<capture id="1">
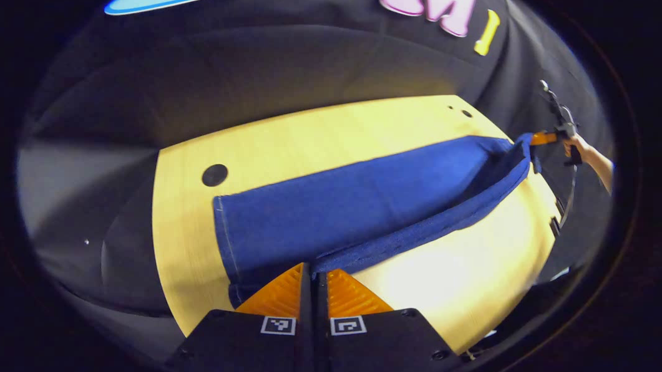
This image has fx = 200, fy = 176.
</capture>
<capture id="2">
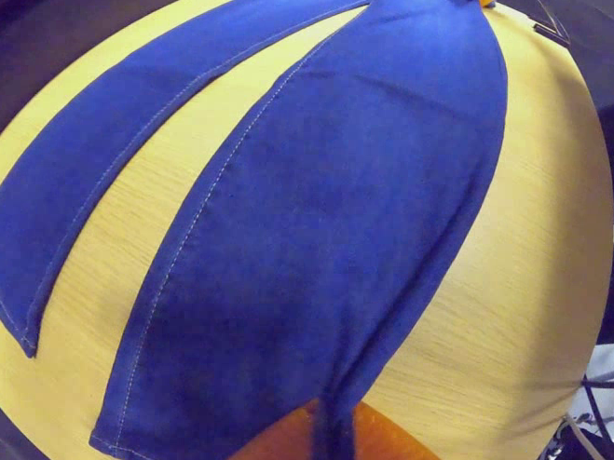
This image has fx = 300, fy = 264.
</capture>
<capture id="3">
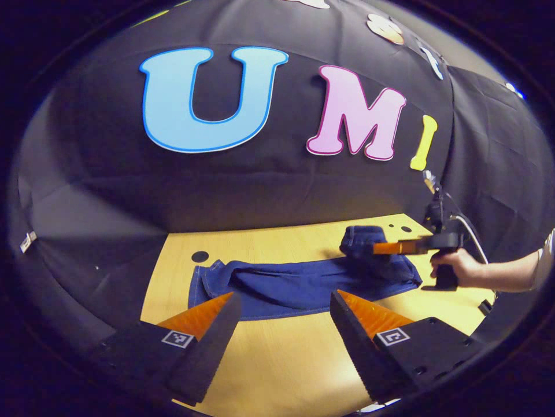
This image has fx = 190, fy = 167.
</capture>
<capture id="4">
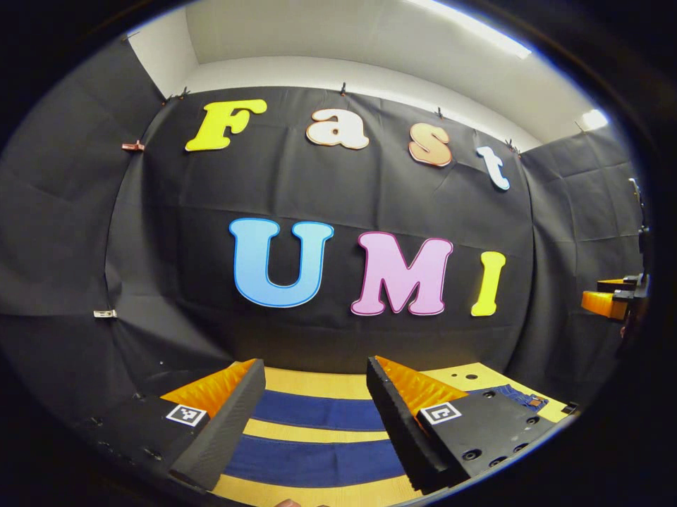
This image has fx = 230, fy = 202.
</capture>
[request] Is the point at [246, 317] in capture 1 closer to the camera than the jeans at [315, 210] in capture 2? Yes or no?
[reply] Yes
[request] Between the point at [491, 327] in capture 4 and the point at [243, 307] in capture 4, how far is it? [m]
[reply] 1.001m
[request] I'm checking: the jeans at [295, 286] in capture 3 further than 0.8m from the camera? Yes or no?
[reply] No
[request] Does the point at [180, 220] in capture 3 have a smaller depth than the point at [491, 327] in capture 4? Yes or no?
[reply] Yes
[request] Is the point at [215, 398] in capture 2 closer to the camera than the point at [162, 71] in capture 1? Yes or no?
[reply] Yes
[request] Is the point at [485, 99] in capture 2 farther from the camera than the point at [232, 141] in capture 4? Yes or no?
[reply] No
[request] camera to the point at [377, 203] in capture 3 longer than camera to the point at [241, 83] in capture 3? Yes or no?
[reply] Yes
